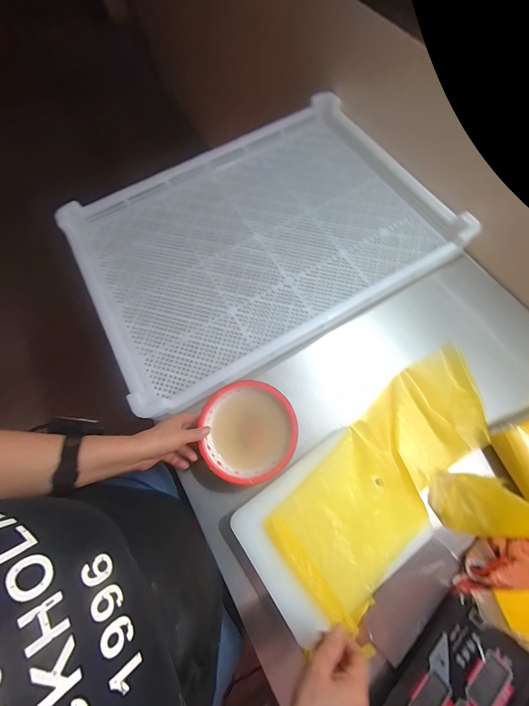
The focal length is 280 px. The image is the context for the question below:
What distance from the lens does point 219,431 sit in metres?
0.509

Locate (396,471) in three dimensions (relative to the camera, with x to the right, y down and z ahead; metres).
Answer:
(0.218, 0.194, 0.458)

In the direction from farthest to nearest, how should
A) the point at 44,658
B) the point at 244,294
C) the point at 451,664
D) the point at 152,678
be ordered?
1. the point at 244,294
2. the point at 451,664
3. the point at 152,678
4. the point at 44,658

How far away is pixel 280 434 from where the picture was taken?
1.644 ft

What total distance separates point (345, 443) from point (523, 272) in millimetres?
791

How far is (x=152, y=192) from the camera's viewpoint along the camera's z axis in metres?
0.700

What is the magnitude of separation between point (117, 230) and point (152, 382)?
16.40 inches

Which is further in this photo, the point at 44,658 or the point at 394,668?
the point at 394,668

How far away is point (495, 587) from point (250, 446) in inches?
16.19

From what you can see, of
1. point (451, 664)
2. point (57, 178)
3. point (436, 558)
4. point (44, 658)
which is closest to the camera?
point (44, 658)

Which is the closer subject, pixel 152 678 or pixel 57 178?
pixel 152 678

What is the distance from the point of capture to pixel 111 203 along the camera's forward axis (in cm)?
69.1

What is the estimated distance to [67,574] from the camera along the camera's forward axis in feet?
0.578

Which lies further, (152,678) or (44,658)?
(152,678)

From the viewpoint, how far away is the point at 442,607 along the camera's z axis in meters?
0.424

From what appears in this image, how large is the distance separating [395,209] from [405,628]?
0.829 meters

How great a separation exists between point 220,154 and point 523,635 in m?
1.065

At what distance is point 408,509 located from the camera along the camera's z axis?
0.430 meters

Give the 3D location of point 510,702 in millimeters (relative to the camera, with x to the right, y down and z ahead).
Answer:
(302, 429, 341)

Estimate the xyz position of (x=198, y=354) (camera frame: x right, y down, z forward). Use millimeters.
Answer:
(-139, 2, 588)

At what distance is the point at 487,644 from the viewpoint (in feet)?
1.238

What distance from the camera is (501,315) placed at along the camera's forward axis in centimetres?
71.1
